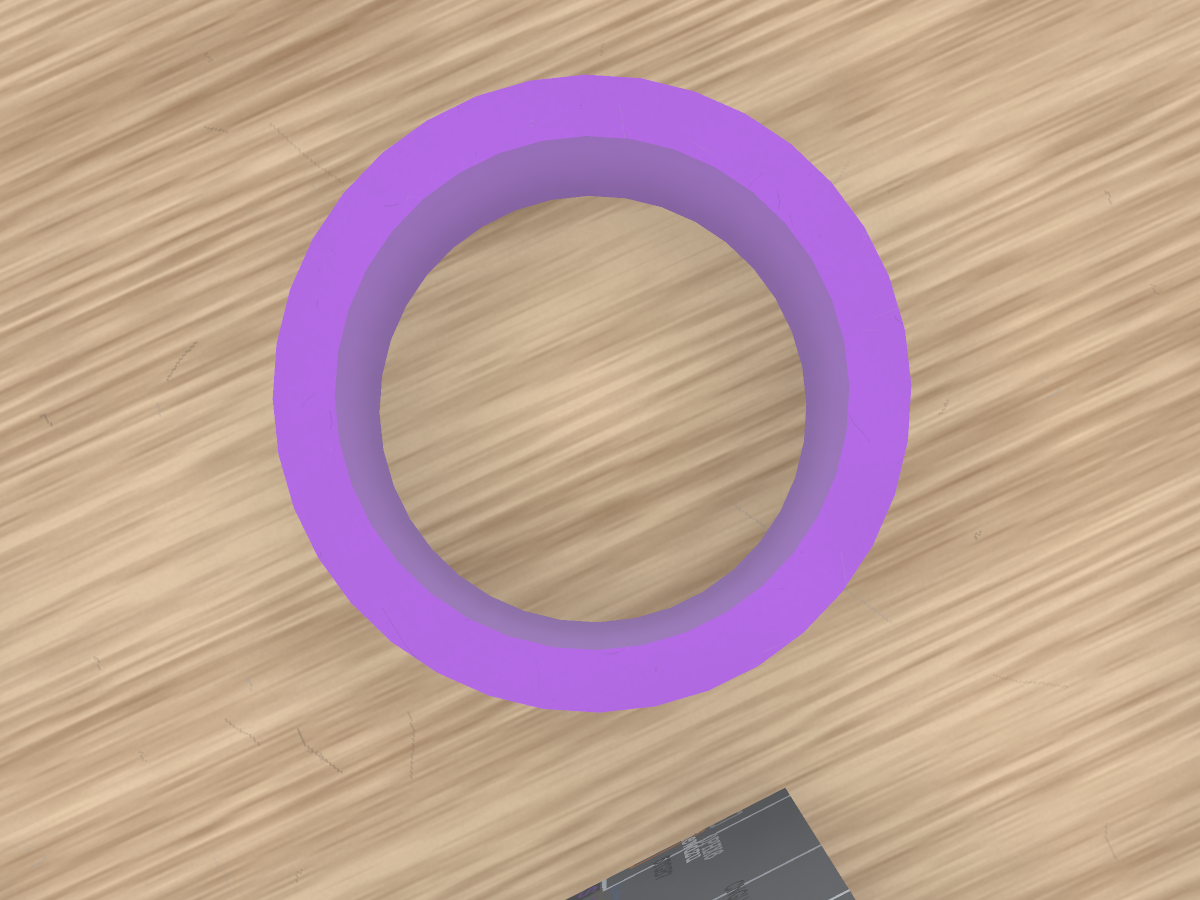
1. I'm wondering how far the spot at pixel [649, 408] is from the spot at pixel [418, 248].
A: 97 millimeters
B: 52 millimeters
B: 52 millimeters
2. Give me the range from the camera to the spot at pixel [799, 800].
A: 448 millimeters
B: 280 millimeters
B: 280 millimeters
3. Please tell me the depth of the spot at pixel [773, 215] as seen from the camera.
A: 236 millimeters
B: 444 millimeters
A: 236 millimeters
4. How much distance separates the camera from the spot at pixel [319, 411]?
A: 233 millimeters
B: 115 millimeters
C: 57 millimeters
A: 233 millimeters
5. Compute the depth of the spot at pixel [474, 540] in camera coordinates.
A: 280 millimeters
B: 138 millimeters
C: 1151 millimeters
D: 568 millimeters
A: 280 millimeters
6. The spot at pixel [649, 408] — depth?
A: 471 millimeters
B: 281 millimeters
B: 281 millimeters
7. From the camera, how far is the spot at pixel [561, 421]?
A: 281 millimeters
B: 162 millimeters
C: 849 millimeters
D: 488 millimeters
A: 281 millimeters
